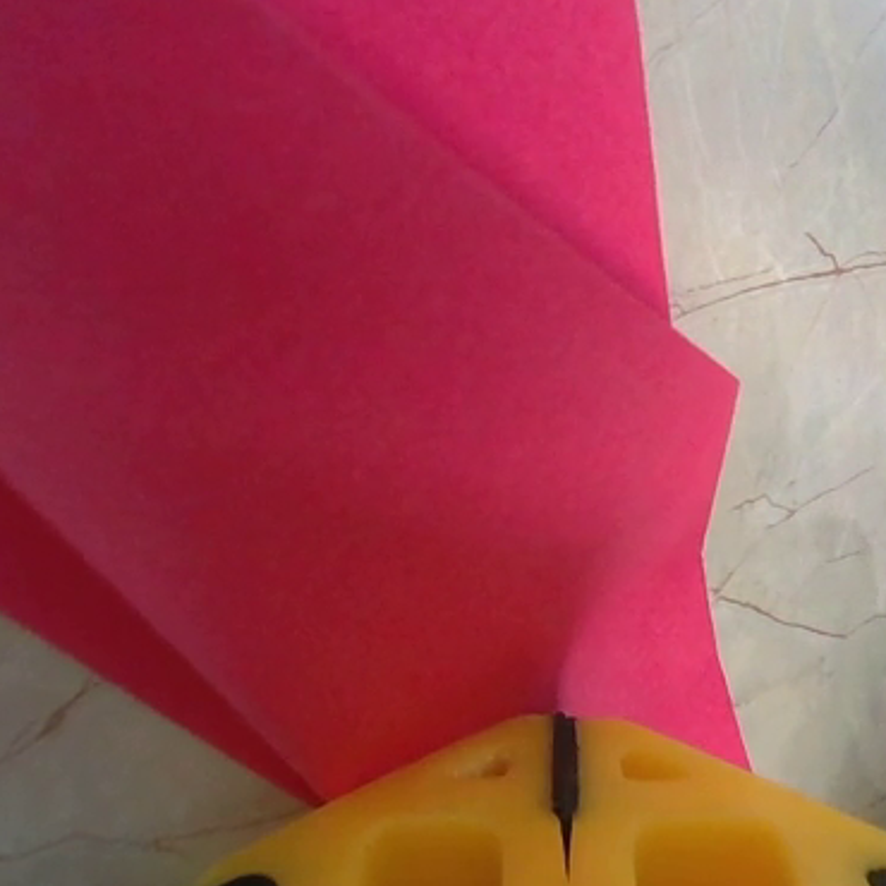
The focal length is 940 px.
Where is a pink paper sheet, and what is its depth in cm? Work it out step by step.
Pixel: (288, 372)
Endpoints: (13, 486), (377, 99)
Apparent size = sqrt((377 - 13)^2 + (486 - 99)^2) = 531 px
Actual size ≈ 3.4 cm
Distance from the camera = focal length * actual size / apparent size = 940 * 3.4 / 531 = 6.0 cm
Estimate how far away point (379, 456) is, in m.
0.072
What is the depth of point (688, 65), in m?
0.088
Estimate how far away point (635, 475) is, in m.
0.091
